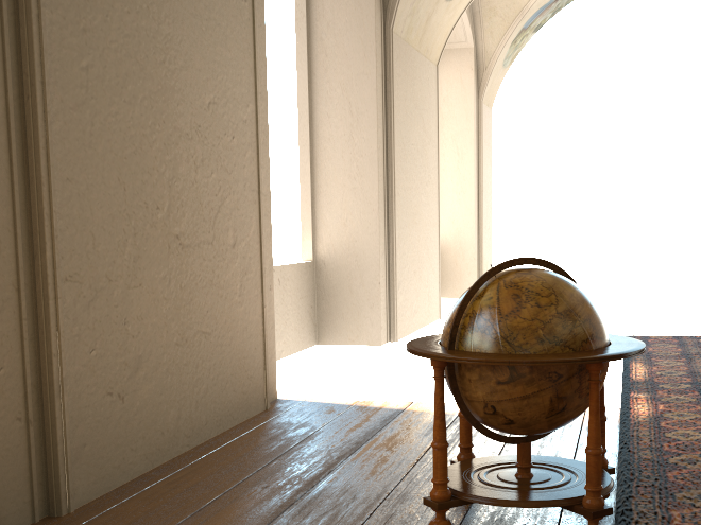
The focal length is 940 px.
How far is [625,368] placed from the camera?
999 cm

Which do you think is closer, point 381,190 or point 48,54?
point 48,54

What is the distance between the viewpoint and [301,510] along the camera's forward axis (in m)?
5.34

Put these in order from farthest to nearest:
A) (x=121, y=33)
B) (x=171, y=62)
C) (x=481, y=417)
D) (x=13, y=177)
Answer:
(x=171, y=62) > (x=121, y=33) > (x=13, y=177) > (x=481, y=417)

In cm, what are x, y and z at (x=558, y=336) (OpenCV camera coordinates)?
(103, 37, 460)

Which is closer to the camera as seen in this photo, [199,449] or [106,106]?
[106,106]

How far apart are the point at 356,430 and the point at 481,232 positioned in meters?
13.4

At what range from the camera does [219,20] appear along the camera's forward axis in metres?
7.56

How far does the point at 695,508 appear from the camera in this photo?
16.6 feet

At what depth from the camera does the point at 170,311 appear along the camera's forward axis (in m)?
6.69

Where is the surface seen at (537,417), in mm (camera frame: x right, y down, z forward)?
(953, 787, 4695)

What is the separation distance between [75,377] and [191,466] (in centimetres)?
124

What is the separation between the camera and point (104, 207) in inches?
233

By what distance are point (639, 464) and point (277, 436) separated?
2.77 m

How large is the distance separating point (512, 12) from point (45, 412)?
16.0 m

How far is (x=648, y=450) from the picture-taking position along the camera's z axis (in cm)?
638

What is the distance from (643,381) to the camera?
9.16 m

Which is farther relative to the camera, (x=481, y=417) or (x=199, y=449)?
(x=199, y=449)

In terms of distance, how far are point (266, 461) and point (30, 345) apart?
1.90 meters

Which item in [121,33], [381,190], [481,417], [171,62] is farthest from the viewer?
[381,190]

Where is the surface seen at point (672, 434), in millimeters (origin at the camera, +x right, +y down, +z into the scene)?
(2411, 1283, 6834)

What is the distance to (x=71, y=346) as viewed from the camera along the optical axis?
5.53m

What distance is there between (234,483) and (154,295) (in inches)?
55.4
